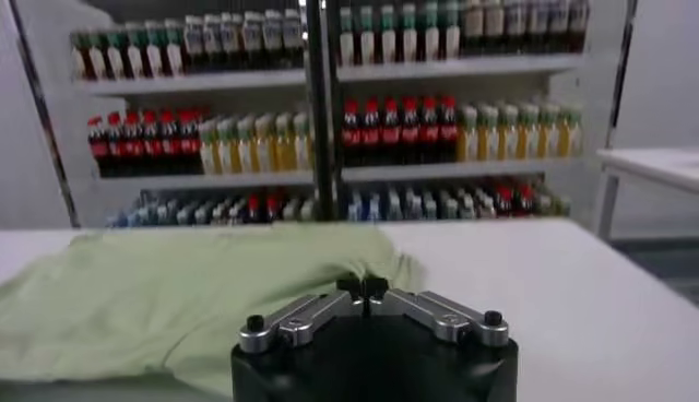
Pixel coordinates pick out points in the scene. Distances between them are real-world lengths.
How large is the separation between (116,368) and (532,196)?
1373mm

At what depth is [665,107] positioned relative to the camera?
176.2 cm

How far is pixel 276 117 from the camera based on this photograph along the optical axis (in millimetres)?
1413

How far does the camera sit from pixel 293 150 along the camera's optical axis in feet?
4.383

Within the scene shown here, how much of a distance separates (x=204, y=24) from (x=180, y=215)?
0.709 metres

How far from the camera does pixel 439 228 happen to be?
0.608 m

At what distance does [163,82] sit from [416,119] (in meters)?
0.914

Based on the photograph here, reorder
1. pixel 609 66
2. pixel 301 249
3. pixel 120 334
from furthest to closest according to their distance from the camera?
pixel 609 66, pixel 301 249, pixel 120 334

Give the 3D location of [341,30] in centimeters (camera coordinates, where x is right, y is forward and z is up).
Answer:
(-3.7, 124.1, 61.4)

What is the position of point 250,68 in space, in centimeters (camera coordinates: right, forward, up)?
(-36.8, 130.1, 50.5)

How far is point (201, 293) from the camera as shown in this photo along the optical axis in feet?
1.405

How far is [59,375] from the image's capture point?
30.7cm

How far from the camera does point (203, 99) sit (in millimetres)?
1581

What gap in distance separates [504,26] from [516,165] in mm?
474

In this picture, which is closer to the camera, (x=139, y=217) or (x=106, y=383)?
(x=106, y=383)

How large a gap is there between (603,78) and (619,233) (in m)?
1.209

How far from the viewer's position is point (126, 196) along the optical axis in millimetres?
1690

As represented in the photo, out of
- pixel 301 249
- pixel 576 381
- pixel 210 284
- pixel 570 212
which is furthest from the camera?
pixel 570 212

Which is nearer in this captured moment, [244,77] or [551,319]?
[551,319]

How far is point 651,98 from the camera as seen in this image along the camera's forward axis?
174.7 cm

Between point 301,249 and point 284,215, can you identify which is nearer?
point 301,249

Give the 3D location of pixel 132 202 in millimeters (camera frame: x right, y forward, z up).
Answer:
(-1047, 1707, 25)

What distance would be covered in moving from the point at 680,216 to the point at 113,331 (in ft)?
8.536
